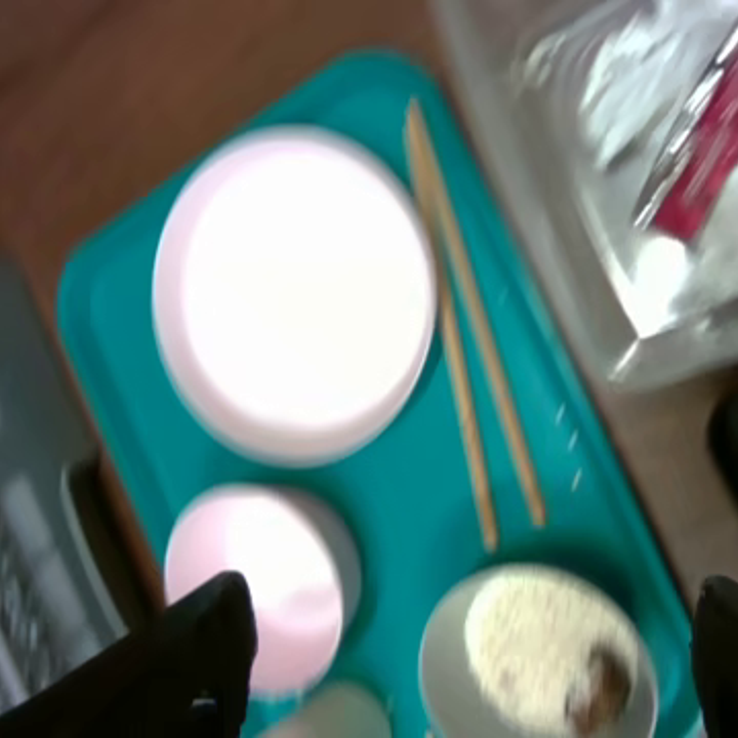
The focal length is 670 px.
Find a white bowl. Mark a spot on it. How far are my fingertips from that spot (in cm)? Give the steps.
Where the fingertips would meet: pixel (468, 610), depth ≈ 9.5 cm
White bowl: pixel (296, 265), depth ≈ 38.9 cm
Ahead = object depth − fingertip depth = 38.9 − 9.5 = 29.4 cm
Right of the fingertips ≈ -10.1 cm
Down from the fingertips ≈ -9.3 cm
Distance = √(ahead² + right² + down²) = √(29.4² + (-10.1)² + (-9.3)²) = 32.4 cm
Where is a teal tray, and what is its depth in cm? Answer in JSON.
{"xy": [396, 488], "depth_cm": 38.8}
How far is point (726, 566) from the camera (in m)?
0.34
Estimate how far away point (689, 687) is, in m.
0.34
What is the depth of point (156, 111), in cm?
42.3
